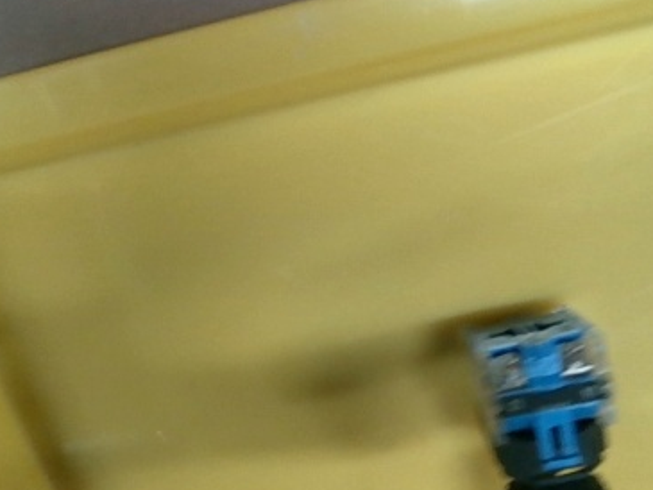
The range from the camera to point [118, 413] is 21.1 cm.
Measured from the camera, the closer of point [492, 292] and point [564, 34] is point [564, 34].
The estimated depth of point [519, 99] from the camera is 17.6 cm.
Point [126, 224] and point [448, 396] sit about 10.7 cm from each other.
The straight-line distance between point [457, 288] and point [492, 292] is 1.0 cm.
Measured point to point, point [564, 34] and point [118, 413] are 16.4 cm apart.
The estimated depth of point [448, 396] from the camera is 20.8 cm.
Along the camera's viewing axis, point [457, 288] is 19.5 cm out.
